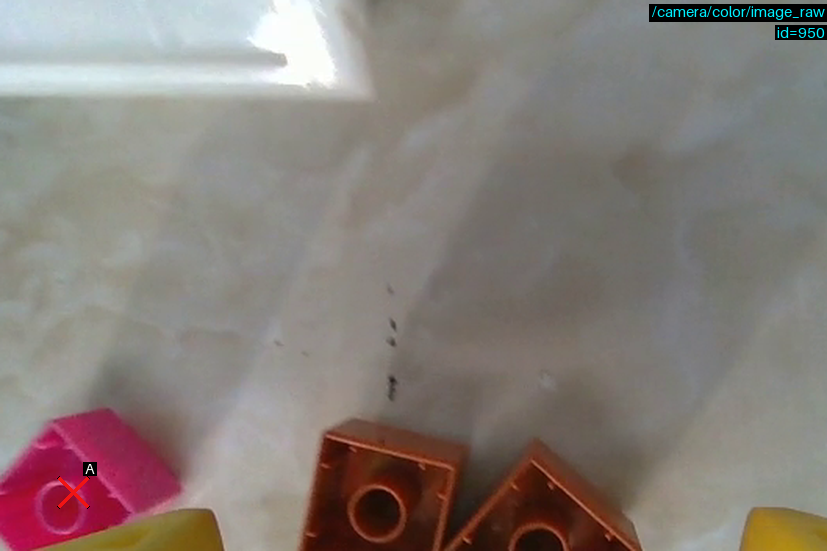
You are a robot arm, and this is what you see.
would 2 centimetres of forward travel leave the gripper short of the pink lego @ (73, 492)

Yes

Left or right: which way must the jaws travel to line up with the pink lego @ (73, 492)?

Left

